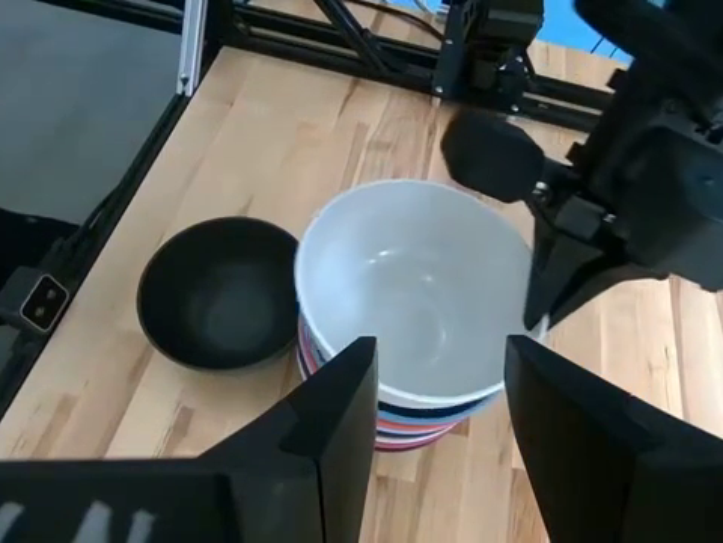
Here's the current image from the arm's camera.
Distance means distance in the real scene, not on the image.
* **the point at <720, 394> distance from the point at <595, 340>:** 14.6 cm.
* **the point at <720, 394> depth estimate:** 49.6 cm.
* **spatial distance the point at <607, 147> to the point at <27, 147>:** 191.1 cm.
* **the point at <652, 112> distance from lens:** 21.6 cm.
